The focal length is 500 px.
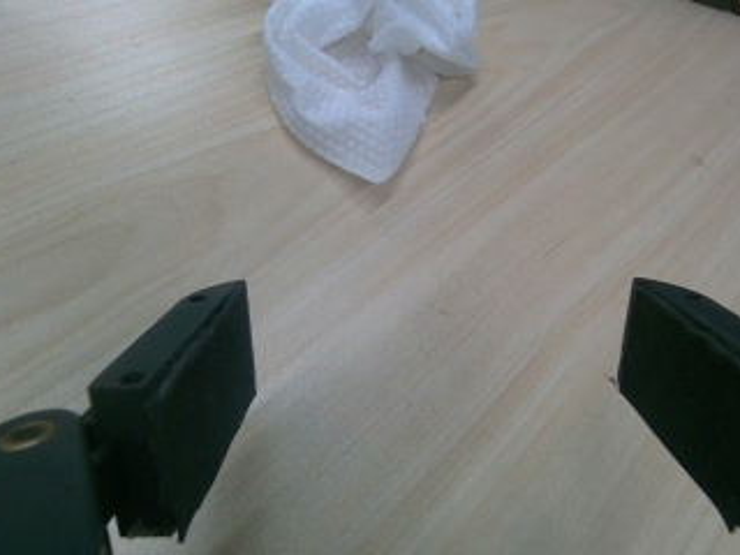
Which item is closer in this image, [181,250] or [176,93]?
[181,250]

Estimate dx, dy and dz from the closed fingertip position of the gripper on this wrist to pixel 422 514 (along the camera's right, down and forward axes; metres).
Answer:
(-0.001, 0.050, 0.008)

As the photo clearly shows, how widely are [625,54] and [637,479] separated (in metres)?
0.208

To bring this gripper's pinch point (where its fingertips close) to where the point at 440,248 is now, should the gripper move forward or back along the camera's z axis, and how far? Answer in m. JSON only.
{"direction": "forward", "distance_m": 0.050}

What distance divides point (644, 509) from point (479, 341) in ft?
0.204

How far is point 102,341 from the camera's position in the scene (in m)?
0.129

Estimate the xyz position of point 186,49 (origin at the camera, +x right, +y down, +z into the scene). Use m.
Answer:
(-0.069, -0.085, 0.190)

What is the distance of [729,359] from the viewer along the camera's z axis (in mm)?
69

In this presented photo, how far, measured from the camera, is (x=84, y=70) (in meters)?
0.175

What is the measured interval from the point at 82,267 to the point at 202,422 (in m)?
0.085

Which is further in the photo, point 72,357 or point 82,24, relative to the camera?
point 82,24

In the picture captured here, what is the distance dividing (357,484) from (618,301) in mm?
105

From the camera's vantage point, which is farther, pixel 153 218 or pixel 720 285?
pixel 720 285

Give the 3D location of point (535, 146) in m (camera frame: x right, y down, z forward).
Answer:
(0.066, -0.052, 0.197)

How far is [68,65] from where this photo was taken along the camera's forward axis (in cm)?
17.5

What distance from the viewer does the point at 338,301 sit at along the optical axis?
147 mm

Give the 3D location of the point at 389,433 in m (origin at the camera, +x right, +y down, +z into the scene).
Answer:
(0.005, 0.040, 0.130)

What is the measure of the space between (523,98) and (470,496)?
0.162m

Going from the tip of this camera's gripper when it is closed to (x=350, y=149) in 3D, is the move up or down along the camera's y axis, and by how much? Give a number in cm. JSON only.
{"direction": "up", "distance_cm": 5.0}

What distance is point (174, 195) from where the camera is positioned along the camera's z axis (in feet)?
0.511

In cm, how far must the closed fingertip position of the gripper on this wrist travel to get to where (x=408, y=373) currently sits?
3.2

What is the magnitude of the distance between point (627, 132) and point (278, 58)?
0.149 meters

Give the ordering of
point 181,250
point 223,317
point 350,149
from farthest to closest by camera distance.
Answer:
point 350,149, point 181,250, point 223,317

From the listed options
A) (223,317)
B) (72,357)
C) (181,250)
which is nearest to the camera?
(223,317)

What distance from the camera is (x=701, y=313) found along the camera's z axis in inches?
3.08

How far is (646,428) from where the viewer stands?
0.143 meters

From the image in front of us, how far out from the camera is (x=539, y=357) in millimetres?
149
